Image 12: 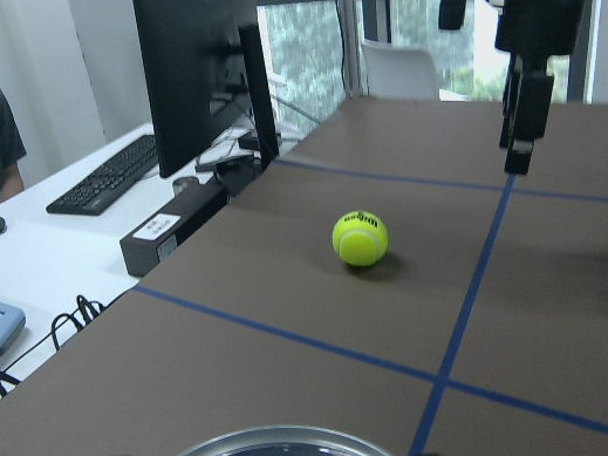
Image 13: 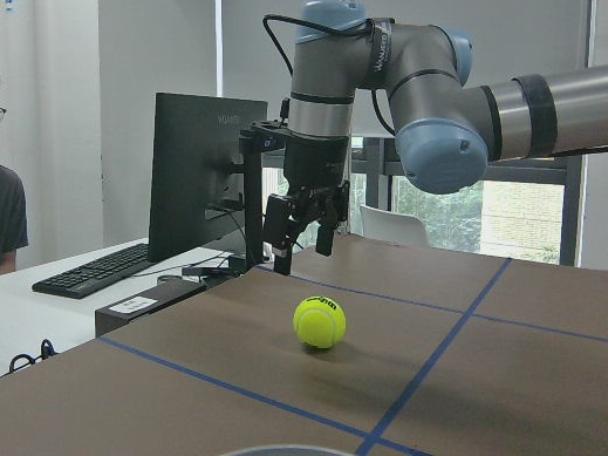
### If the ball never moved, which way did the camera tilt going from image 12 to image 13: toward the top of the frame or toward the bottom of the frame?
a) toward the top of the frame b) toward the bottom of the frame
a

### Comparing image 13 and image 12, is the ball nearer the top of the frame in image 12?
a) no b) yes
b

